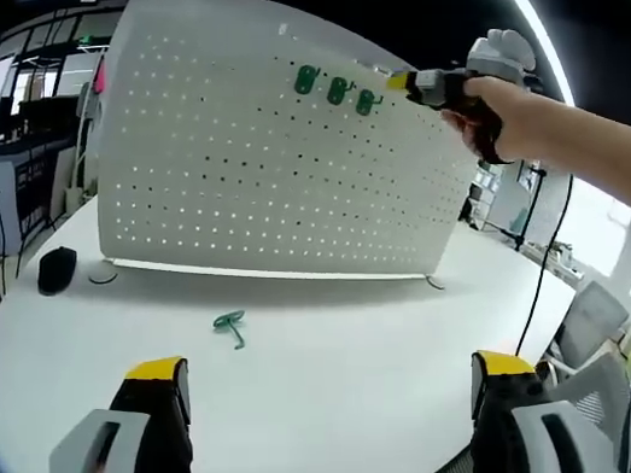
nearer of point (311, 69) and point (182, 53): point (182, 53)
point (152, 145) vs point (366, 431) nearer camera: point (366, 431)
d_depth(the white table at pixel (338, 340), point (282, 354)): 4.6 centimeters
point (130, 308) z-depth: 25.6 centimeters
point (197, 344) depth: 25.0 centimeters
